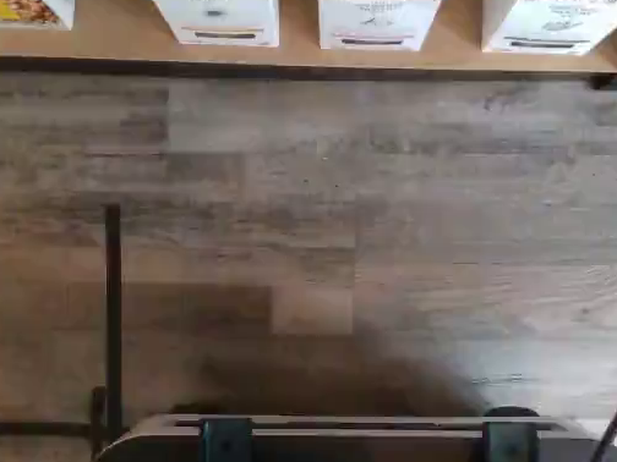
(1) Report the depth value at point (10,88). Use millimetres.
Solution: Around 986 millimetres.
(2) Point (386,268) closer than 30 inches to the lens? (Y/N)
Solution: N
